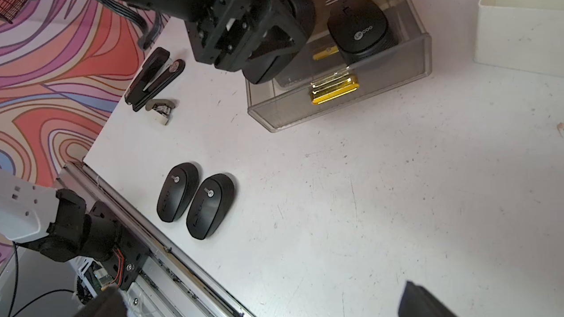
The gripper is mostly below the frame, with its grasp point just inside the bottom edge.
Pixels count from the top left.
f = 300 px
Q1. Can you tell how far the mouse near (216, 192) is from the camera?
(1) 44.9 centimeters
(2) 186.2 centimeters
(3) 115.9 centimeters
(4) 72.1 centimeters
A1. 1

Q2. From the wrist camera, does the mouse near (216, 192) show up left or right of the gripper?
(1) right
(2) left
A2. 2

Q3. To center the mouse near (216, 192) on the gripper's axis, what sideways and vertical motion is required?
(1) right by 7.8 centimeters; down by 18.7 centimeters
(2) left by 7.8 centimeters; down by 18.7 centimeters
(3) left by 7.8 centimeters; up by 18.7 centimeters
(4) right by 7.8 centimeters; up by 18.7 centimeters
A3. 2

